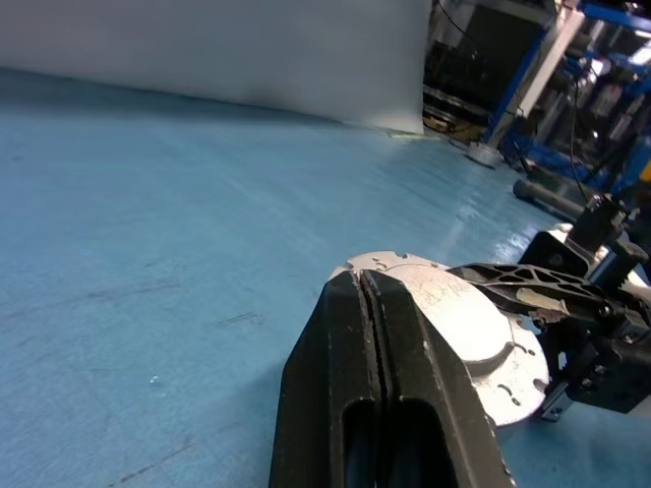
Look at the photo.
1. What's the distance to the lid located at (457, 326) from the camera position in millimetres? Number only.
133
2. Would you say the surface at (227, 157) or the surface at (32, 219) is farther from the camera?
surface at (227, 157)
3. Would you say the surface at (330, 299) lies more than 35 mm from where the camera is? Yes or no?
Yes
